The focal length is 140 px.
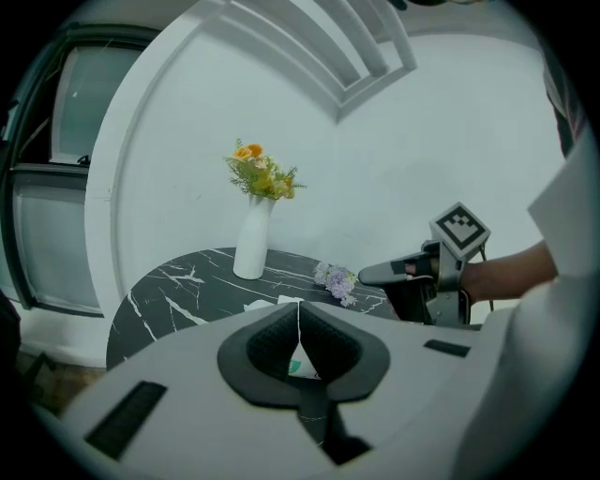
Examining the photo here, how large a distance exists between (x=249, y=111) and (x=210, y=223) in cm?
51.1

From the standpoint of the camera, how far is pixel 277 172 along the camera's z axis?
359 millimetres

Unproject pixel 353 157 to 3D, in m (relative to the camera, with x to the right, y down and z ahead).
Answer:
(0.313, -0.457, 0.719)

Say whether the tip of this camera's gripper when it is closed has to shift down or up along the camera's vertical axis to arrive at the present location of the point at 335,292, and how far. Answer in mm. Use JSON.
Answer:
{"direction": "down", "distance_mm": 116}

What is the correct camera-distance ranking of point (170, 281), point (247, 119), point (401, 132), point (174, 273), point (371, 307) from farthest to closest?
1. point (401, 132)
2. point (247, 119)
3. point (371, 307)
4. point (174, 273)
5. point (170, 281)

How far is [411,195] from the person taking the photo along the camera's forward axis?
518 mm

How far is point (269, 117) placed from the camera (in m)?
0.532

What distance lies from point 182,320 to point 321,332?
0.851 ft

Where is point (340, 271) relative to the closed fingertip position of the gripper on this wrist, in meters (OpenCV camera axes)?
(0.128, 0.059, 0.337)

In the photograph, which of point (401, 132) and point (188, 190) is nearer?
point (188, 190)

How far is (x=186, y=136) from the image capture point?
1.175 feet

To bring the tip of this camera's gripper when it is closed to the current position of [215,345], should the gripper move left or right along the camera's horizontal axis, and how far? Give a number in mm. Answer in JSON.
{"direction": "left", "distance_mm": 47}

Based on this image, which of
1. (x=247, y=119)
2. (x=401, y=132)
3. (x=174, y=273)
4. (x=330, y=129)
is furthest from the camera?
(x=330, y=129)

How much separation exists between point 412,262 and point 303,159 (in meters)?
0.747

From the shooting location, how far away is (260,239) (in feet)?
1.258

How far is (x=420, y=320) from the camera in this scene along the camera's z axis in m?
0.157

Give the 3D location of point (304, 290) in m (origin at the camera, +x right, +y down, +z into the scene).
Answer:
(0.015, 0.163, 0.419)

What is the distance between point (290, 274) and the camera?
507mm

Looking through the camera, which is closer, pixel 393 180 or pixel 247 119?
pixel 247 119

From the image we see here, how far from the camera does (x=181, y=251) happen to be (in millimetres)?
464

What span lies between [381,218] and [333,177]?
0.388 meters

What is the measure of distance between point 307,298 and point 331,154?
0.866 meters

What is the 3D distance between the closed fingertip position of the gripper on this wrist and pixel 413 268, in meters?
0.154

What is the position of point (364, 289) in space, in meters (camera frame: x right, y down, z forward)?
(0.262, 0.210, 0.523)

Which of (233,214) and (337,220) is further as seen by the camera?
(337,220)

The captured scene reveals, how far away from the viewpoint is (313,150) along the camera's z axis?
2.470 ft

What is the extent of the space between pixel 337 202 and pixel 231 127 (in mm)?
644
